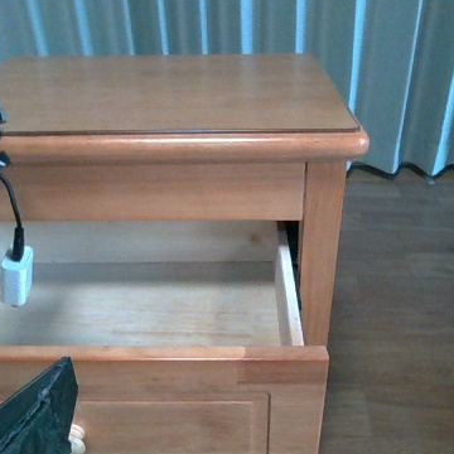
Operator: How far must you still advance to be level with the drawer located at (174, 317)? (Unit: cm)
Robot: 35.3 cm.
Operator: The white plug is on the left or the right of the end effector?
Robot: Left.
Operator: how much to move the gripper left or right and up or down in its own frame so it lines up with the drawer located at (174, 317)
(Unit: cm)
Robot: Left 7.1 cm / down 25.2 cm.
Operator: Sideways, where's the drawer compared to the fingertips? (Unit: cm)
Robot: Left 7.1 cm.
